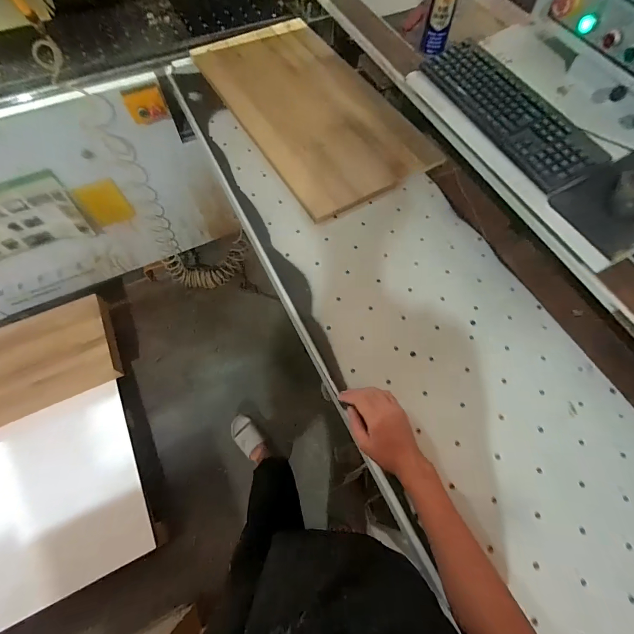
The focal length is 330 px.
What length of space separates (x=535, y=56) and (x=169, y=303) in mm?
1727

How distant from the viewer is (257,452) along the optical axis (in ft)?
4.525

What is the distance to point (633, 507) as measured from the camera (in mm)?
547

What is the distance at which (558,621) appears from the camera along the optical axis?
0.486 metres

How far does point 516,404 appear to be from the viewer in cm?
61.5

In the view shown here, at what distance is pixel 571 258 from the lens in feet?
2.007

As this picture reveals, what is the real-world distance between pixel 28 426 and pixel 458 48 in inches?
78.80

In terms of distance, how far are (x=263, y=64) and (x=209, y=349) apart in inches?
49.86

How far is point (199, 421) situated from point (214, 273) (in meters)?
0.757

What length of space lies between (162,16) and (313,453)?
1753 mm

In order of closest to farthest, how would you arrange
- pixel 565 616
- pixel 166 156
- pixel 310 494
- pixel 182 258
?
1. pixel 565 616
2. pixel 166 156
3. pixel 310 494
4. pixel 182 258

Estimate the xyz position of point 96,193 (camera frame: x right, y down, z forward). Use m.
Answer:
(-0.835, -0.466, 1.240)

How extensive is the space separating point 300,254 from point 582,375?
2.038 feet

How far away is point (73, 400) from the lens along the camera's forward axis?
148.2cm

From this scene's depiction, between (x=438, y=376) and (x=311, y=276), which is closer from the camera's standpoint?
(x=438, y=376)

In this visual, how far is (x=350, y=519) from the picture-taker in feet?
4.278

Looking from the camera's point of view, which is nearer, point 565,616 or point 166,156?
point 565,616

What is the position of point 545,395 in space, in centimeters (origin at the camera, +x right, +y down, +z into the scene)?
(43.5, 14.9, 62.5)

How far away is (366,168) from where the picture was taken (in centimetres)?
82.8

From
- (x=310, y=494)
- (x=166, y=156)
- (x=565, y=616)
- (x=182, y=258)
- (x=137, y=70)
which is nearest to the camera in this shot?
(x=565, y=616)

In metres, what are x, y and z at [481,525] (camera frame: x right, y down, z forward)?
(0.268, 0.340, 0.535)

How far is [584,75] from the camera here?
0.679 m

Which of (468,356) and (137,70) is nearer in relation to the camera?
(468,356)
